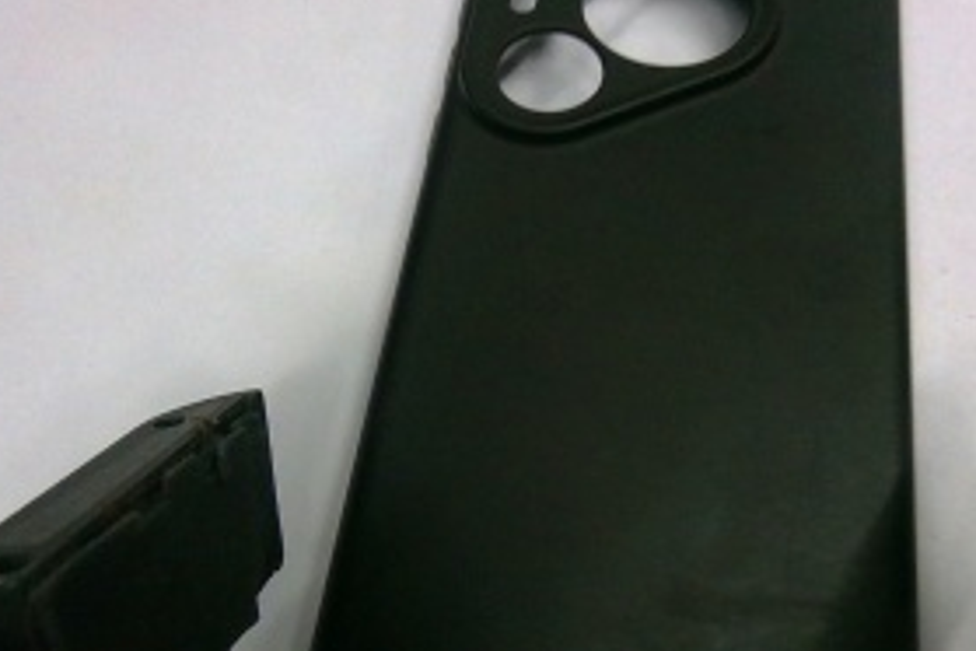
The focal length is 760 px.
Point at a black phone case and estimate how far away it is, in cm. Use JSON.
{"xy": [617, 642], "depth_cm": 9.3}
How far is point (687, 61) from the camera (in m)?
0.135
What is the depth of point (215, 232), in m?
0.123
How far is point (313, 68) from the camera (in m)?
0.135
